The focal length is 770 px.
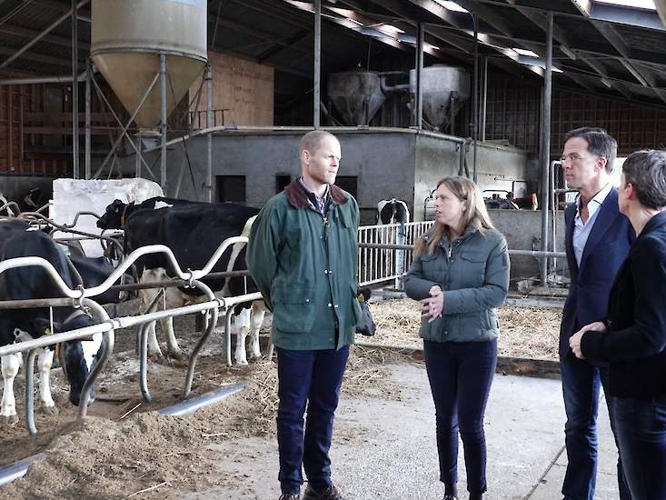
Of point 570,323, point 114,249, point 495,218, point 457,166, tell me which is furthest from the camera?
point 457,166

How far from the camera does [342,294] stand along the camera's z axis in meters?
3.74

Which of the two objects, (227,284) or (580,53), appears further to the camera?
(580,53)

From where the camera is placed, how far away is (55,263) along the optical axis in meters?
5.94

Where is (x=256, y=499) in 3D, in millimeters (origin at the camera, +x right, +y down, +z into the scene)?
(-383, 1252, 3859)

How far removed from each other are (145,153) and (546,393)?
60.4 feet

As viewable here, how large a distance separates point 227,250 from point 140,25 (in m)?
8.91

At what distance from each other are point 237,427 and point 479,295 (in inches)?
85.5

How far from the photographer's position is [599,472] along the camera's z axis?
422 centimetres

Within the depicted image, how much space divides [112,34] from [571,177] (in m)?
13.5

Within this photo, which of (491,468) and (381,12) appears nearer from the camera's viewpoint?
(491,468)

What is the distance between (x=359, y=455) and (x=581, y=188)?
2.07 metres

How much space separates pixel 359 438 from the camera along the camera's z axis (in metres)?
4.85

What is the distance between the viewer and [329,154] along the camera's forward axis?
362 centimetres

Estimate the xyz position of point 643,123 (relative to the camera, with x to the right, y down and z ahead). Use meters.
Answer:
(11.79, -4.81, 28.96)

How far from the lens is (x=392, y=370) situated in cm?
674

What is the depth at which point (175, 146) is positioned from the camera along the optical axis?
21.7 metres

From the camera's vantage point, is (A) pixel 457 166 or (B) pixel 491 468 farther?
(A) pixel 457 166

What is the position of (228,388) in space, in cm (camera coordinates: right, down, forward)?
(-77, 103, 569)

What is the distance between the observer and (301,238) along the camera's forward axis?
363 centimetres

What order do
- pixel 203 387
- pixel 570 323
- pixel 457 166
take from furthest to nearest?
pixel 457 166 → pixel 203 387 → pixel 570 323

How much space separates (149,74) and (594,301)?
538 inches

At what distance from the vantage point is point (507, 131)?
105ft
